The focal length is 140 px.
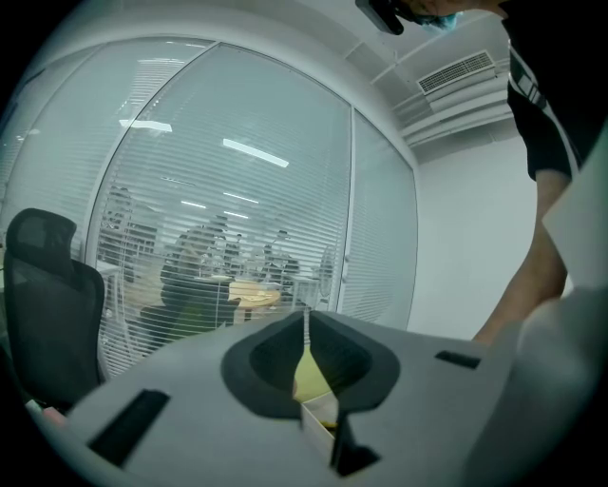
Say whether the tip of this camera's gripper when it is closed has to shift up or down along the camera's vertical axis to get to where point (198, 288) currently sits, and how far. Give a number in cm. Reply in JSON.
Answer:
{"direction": "down", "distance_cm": 10.1}

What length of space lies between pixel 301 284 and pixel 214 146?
2.118ft

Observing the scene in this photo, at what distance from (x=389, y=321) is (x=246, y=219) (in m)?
1.212

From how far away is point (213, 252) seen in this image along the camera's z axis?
43.3 centimetres

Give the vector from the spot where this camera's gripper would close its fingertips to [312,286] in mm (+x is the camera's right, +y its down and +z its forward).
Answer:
(22, 142, 508)

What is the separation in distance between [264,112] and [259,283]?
0.754 m

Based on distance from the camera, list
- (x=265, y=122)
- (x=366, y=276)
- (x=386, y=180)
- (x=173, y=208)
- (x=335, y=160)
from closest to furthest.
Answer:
(x=173, y=208) < (x=265, y=122) < (x=335, y=160) < (x=366, y=276) < (x=386, y=180)

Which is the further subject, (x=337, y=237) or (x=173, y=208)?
(x=337, y=237)

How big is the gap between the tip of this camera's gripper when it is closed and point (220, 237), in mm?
452

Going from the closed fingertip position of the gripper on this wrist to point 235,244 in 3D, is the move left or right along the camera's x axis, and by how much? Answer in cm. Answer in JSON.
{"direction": "left", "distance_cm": 25.2}

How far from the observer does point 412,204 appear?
1235 millimetres

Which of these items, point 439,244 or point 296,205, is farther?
point 439,244

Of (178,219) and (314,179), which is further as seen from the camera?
(314,179)

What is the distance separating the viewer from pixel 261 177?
51.4 centimetres

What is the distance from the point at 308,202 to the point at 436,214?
152.9 cm

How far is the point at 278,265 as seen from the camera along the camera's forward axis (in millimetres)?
547

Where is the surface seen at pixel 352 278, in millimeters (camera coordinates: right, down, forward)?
(254, 190, 731)

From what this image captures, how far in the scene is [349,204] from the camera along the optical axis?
0.735 m

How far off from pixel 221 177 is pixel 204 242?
23.3 cm

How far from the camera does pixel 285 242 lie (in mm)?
562

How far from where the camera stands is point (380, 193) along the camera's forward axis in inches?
35.71

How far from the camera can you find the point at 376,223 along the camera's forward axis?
0.861 m

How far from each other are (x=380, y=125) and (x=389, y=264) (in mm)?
1265

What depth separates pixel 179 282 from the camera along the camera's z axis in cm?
37.1

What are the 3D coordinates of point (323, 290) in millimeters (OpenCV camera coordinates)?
(85, 224, 647)

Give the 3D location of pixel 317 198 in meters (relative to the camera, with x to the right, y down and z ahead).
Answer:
(0.057, -0.204, 0.641)

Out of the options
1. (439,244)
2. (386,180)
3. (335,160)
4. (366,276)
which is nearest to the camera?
(335,160)
